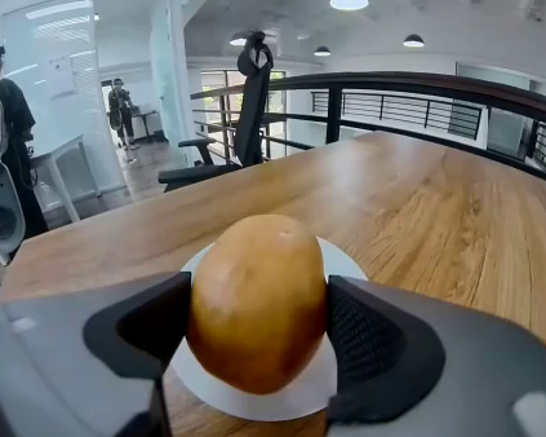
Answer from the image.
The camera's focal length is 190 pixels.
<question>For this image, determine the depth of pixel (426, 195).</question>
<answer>Roughly 0.9 ft.</answer>
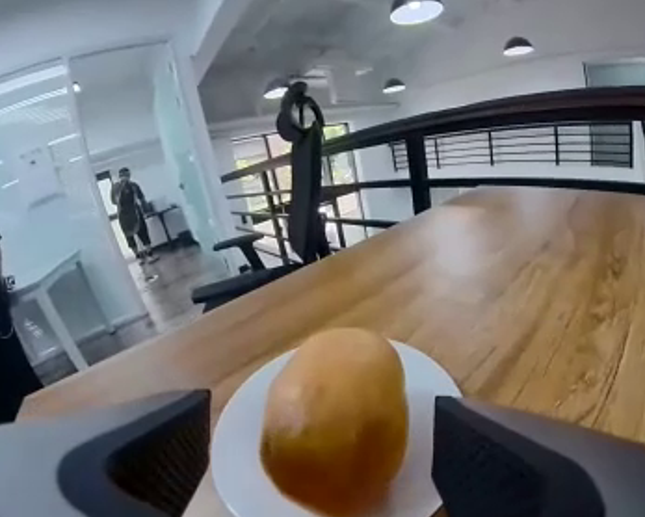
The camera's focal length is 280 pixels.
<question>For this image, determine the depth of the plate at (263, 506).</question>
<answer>Roughly 0.4 ft.</answer>
